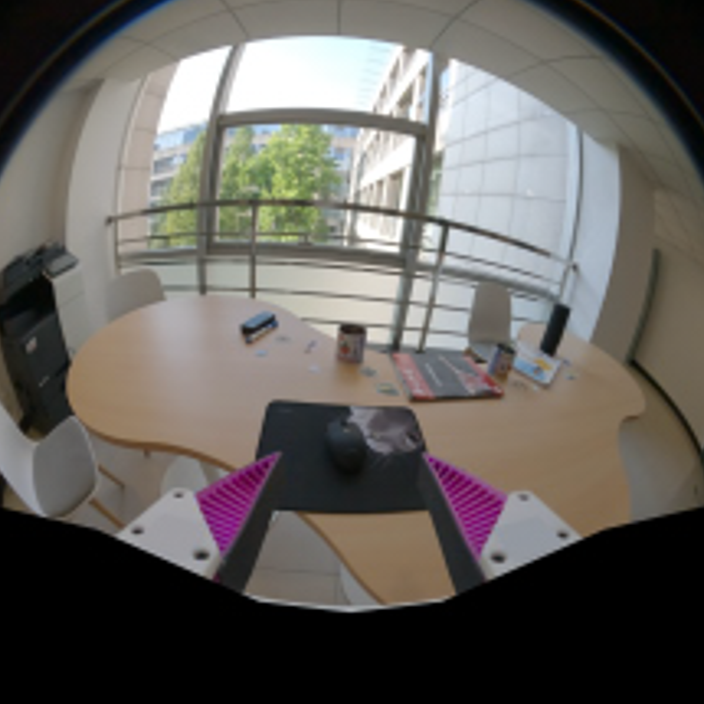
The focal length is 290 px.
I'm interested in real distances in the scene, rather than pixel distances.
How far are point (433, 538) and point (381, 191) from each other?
197.7 cm

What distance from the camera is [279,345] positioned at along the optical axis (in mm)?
773

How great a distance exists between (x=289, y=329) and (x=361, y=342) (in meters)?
0.271

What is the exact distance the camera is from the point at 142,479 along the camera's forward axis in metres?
0.985

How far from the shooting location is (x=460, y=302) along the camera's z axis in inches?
83.98

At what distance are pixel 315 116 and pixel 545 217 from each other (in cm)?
231.7

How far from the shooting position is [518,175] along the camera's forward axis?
6.526ft

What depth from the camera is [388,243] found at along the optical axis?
1.887 m

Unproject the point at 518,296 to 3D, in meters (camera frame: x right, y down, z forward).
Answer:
(1.468, -0.490, 2.181)

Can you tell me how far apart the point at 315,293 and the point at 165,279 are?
4.133 ft

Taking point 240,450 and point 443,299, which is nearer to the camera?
point 240,450

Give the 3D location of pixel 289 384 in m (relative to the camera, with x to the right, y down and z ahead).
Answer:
(-0.138, 0.072, 0.623)

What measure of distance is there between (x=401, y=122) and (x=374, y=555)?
7.301 ft

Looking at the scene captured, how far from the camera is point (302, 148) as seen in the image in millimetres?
1575

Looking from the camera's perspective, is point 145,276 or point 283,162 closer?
point 145,276

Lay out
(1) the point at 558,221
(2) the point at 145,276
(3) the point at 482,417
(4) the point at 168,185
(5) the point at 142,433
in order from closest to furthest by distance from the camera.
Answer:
(5) the point at 142,433 → (3) the point at 482,417 → (2) the point at 145,276 → (4) the point at 168,185 → (1) the point at 558,221

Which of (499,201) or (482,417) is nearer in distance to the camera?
(482,417)

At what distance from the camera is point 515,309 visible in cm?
227.9

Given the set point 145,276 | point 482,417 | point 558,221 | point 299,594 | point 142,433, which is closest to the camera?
point 142,433

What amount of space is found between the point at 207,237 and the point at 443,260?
1.728 meters

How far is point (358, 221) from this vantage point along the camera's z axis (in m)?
1.823

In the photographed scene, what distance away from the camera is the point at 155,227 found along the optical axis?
168.3 cm

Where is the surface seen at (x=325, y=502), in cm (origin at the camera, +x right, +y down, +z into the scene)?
(-3.8, 21.9, 37.5)
